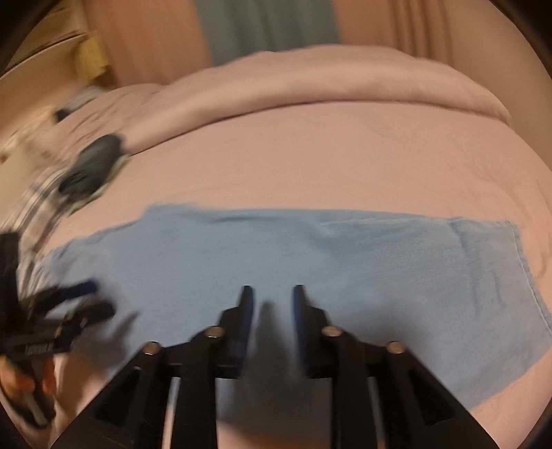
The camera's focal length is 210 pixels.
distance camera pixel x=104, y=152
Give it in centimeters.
40.4
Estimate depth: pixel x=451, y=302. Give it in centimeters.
11.9
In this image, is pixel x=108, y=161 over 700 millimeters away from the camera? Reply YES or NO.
NO
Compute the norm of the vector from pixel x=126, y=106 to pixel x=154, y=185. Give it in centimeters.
78.1
